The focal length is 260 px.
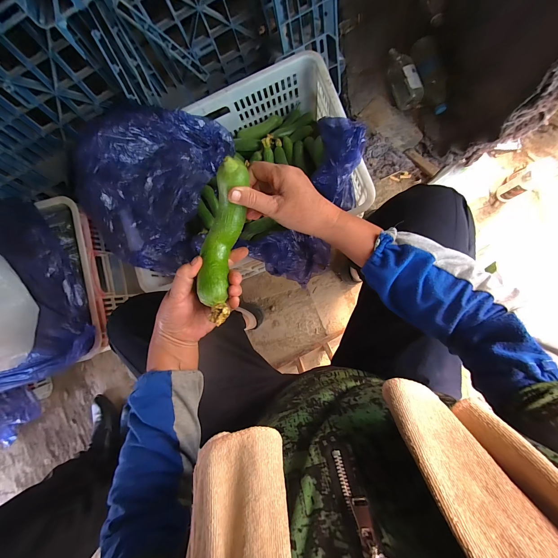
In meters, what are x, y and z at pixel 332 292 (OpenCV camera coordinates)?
(0.184, 0.047, 0.888)

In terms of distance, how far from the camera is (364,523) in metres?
0.160

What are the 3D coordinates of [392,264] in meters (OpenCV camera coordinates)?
(0.129, -0.017, 0.294)

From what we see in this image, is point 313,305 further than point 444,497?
Yes

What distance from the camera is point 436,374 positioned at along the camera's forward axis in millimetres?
404

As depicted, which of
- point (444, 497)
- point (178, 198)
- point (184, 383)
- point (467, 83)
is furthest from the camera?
point (467, 83)

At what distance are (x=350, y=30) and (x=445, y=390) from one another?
1.061m

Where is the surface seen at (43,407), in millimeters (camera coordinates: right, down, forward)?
(-954, 519, 1049)

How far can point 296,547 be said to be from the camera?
156 mm

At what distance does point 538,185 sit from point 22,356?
145.5 centimetres

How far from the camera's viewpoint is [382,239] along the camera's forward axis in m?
0.299

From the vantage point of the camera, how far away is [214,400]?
0.436m

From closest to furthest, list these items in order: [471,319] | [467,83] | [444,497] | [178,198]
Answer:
[444,497] < [471,319] < [178,198] < [467,83]

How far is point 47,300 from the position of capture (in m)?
0.621

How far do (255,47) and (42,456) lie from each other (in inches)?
67.23

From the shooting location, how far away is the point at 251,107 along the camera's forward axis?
0.704 m

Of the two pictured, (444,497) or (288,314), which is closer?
(444,497)

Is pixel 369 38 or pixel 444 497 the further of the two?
pixel 369 38

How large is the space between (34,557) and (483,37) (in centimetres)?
150.0

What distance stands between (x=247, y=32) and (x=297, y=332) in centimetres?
91.2

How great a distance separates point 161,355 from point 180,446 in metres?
0.115

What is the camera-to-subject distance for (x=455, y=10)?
680mm

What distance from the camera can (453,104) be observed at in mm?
771
